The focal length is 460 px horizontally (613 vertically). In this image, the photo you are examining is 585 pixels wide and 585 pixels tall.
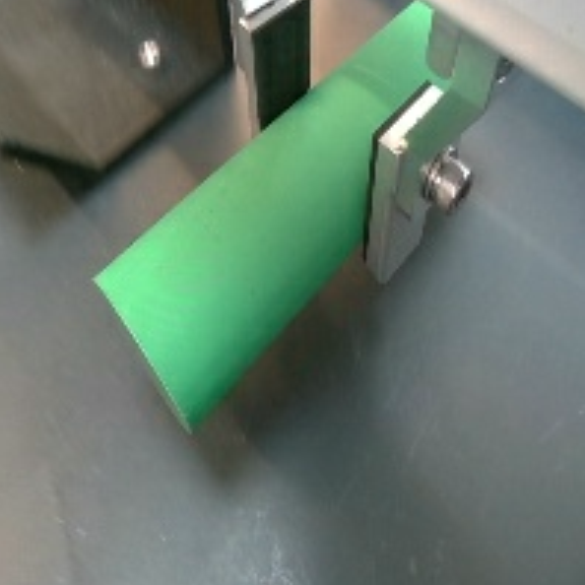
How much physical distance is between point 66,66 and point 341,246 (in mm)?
164

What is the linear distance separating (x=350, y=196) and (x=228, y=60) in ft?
0.40

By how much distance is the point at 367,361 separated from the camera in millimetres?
160

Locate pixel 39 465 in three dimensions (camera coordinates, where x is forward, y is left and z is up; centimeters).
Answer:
(14.9, 8.0, -4.1)

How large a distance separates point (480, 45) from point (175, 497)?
125 mm

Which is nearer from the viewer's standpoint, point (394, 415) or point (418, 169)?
point (418, 169)

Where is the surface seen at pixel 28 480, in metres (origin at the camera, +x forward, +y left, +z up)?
(0.148, 0.083, -0.044)

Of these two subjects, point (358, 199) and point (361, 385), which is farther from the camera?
point (361, 385)

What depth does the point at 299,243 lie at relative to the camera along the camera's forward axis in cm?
12.1

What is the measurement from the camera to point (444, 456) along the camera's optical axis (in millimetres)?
146

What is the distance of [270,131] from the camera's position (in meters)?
0.13

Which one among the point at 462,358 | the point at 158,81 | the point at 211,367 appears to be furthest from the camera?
the point at 158,81

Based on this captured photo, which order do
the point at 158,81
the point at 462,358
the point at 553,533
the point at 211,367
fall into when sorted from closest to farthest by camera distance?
the point at 211,367 < the point at 553,533 < the point at 462,358 < the point at 158,81

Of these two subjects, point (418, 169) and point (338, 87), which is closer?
point (418, 169)

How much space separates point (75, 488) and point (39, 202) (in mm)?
95

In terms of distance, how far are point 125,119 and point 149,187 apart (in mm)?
28

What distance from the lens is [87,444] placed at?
0.15 m

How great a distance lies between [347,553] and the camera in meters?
0.14

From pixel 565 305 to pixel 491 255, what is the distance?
3.0 centimetres

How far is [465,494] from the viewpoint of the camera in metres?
0.14

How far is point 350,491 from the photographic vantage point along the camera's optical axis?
143mm

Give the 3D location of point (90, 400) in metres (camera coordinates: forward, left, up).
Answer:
(0.158, 0.068, -0.027)

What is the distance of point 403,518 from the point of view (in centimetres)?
13.9
